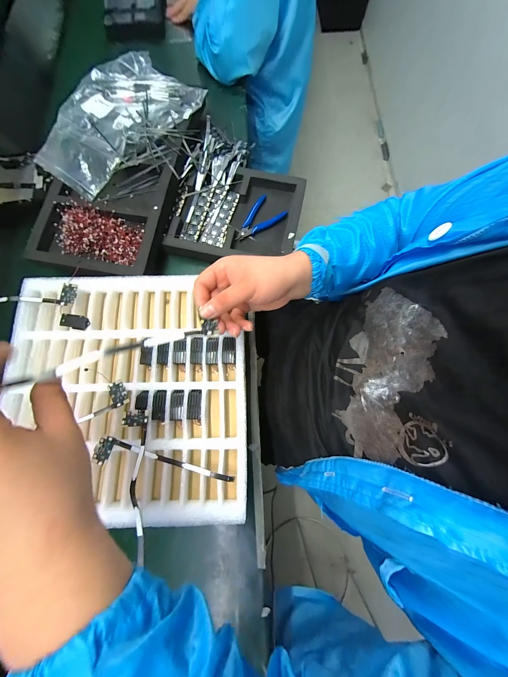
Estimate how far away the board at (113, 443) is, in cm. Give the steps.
Opposite edges: (92, 456), (233, 476)
Real size across the view ≈ 18.6 cm
Size in pixels = sqrt((233 - 92)^2 + (476 - 456)^2) = 142 px
Focal length ≈ 210 px
Distance from the camera = focal length * real size / size in pixels = 210 * 18.6 / 142 = 27.5 cm
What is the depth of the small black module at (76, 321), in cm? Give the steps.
Opposite edges: (60, 319), (90, 324)
Real size across the view ≈ 4.5 cm
Size in pixels = sqrt((90 - 60)^2 + (324 - 319)^2) = 30 px
Distance from the camera = focal length * real size / size in pixels = 210 * 4.5 / 30 = 31.5 cm
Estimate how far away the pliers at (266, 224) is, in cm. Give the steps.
Opposite edges: (266, 196), (238, 235)
Real size across the view ≈ 9.8 cm
Size in pixels = sqrt((266 - 238)^2 + (235 - 196)^2) = 48 px
Distance from the camera = focal length * real size / size in pixels = 210 * 9.8 / 48 = 42.9 cm
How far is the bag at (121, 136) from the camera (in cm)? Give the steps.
Opposite edges: (148, 54), (42, 169)
Real size across the view ≈ 31.6 cm
Size in pixels = sqrt((148 - 42)^2 + (169 - 54)^2) = 156 px
Distance from the camera = focal length * real size / size in pixels = 210 * 31.6 / 156 = 42.5 cm
